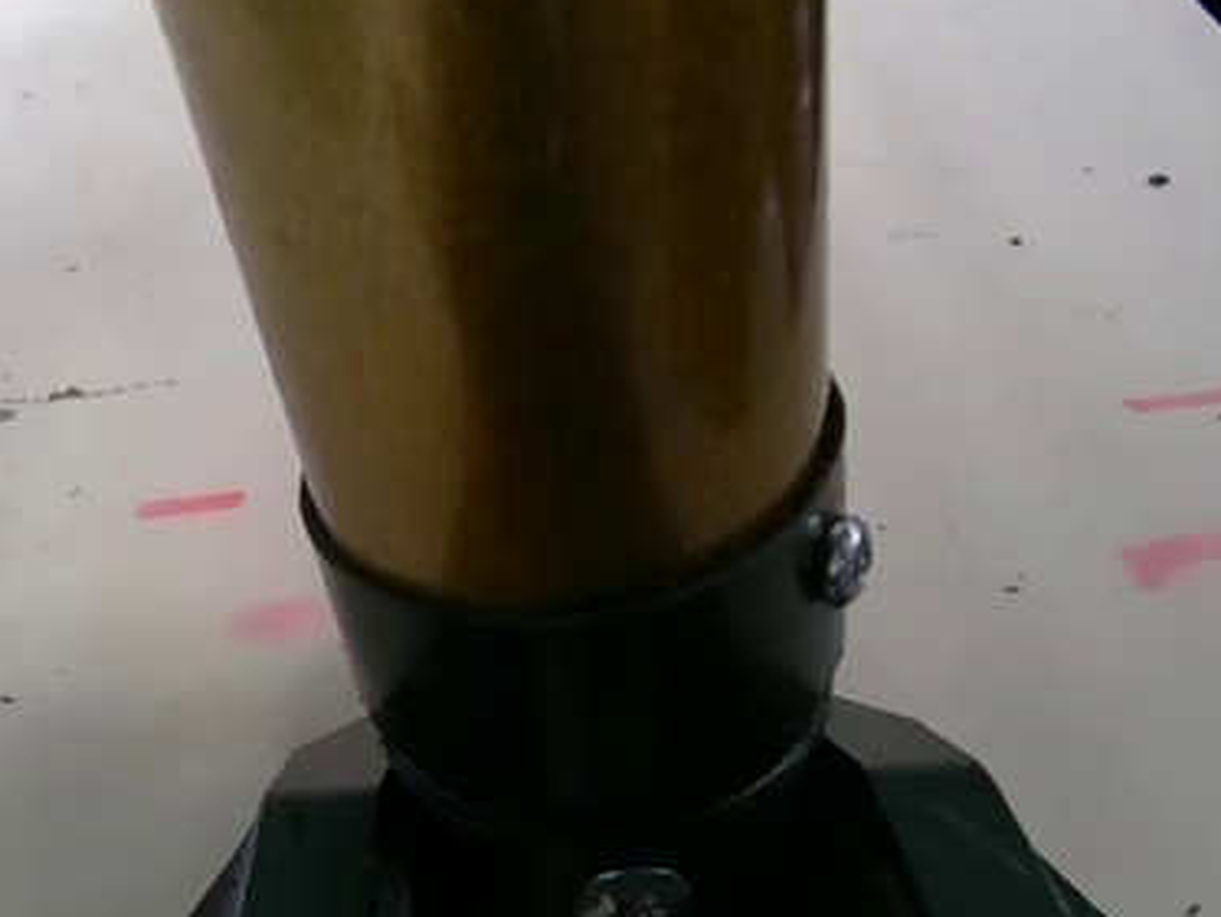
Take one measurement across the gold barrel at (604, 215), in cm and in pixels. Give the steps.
True span ≈ 2.7 cm
Edges: (226, 218), (818, 214)
Apparent span = √((818 - 226)² + (218 - 214)²) = 592 px
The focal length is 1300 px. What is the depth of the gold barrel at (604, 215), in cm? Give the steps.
Distance from the camera = focal length · true span / apparent span = 1300 · 2.7 / 592 = 5.9 cm
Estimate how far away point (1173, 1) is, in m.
0.18
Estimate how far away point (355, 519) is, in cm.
6.4
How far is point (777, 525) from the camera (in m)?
0.06
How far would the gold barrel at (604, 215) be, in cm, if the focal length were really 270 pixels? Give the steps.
Distance from the camera = focal length · true span / apparent span = 270 · 2.7 / 592 = 1.2 cm
